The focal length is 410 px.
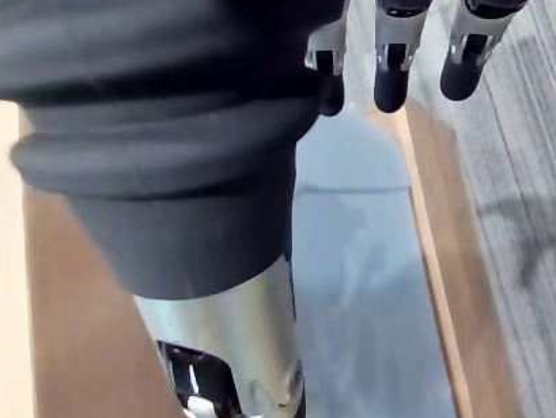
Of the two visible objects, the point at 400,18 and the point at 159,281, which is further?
the point at 400,18

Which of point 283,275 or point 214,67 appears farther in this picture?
point 283,275

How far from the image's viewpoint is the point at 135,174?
5.8cm

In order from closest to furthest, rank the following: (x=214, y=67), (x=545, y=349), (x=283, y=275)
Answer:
(x=214, y=67), (x=283, y=275), (x=545, y=349)

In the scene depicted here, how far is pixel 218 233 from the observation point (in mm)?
64

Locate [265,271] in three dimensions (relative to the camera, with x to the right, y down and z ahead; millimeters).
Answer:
(-2, 11, 72)

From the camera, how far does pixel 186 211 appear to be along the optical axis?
6.2 centimetres

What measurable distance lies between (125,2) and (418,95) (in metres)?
0.651

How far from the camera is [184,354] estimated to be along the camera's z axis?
0.254ft

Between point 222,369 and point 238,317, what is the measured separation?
0.012 metres

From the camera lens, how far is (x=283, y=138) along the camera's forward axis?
61mm

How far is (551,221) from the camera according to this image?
20.20 inches

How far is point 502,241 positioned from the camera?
1.794ft

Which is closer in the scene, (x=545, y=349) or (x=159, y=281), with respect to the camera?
(x=159, y=281)

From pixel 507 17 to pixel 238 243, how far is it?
115 millimetres

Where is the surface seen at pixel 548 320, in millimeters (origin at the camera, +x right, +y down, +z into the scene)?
(357, 148, 509)

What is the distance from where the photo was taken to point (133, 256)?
67 mm

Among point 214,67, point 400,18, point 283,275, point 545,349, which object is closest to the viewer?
point 214,67

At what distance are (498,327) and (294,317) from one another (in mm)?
566

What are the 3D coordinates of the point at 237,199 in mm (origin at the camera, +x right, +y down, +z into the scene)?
(-6, -2, 63)

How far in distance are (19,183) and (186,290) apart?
12.0cm

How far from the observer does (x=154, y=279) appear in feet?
0.227

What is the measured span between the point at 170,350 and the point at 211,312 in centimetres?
1.4
